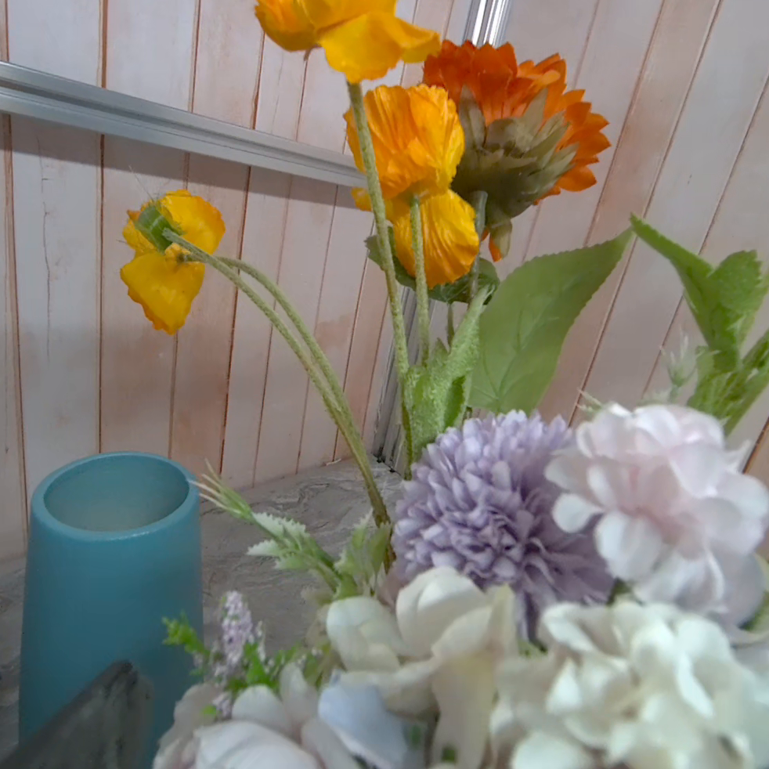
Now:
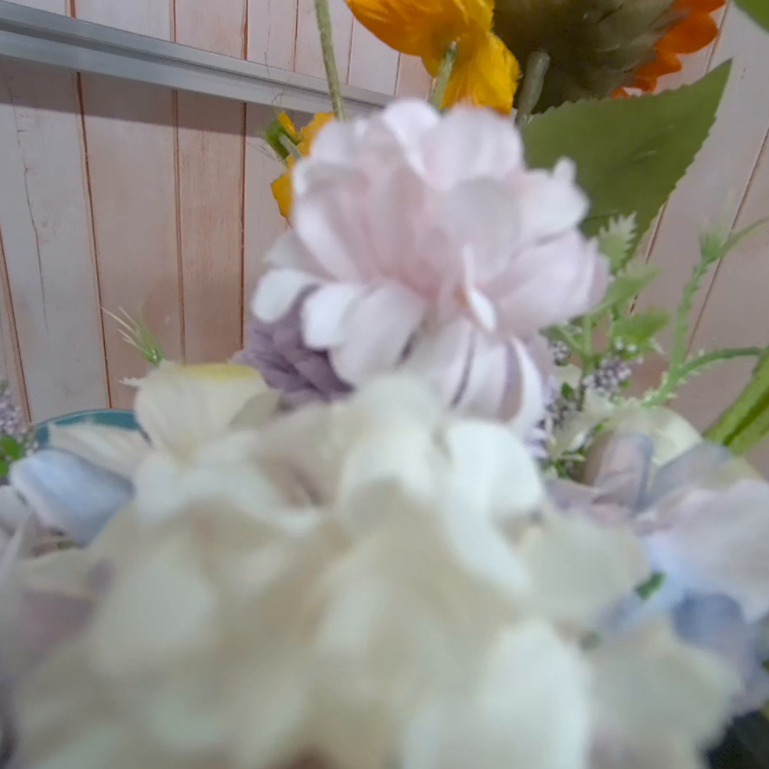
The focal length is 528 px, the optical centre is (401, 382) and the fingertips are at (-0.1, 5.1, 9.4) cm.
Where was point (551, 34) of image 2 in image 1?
[491, 181]
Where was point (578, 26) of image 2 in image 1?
[512, 178]
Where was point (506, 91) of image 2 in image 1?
[470, 231]
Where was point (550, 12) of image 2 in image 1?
[497, 171]
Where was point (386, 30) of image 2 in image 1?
[391, 190]
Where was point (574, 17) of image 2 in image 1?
[511, 174]
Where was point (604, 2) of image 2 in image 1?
[534, 167]
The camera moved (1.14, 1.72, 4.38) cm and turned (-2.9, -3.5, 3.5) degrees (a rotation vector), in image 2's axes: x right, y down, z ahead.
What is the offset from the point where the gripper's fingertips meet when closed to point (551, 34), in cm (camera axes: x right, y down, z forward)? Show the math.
Match in image 1: (491, 181)
Lens distortion: small
With the camera's turn undone = (491, 181) rotated by (2.9, 3.5, -3.5) degrees = (513, 141)
Parallax in y = 141 - 34 = 107 px
Pixels from centre = 141 - 382 = -241 px
Depth = (focal length × move down - pixels from centre × move ahead) / parallax = (528 × 1.72 - (-241) × 4.38) / 107 = (908.16 - (-1055.58)) / 107 = 1963.74 / 107 = 18.4 cm
Right of the camera ≈ 5.3 cm
Down from the camera ≈ -11.4 cm
Offset = (right, down, depth) - fingertips = (5.3, -11.4, 18.4) - (-0.1, 5.1, 9.4) = (5.4, -16.5, 9.0) cm
Between the fingers? no
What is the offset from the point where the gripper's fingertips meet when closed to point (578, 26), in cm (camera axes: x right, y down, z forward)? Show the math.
Match in image 1: (512, 178)
Lens distortion: small
With the camera's turn undone = (512, 178) rotated by (2.9, 3.5, -3.5) degrees = (535, 136)
Parallax in y = 136 - 26 = 110 px
Pixels from centre = 136 - 382 = -246 px
Depth = (focal length × move down - pixels from centre × move ahead) / parallax = (528 × 1.72 - (-246) × 4.38) / 110 = (908.16 - (-1077.48)) / 110 = 1985.64 / 110 = 18.1 cm
Right of the camera ≈ 6.1 cm
Down from the camera ≈ -11.5 cm
Offset = (right, down, depth) - fingertips = (6.1, -11.5, 18.1) - (-0.1, 5.1, 9.4) = (6.2, -16.6, 8.7) cm
Between the fingers? no
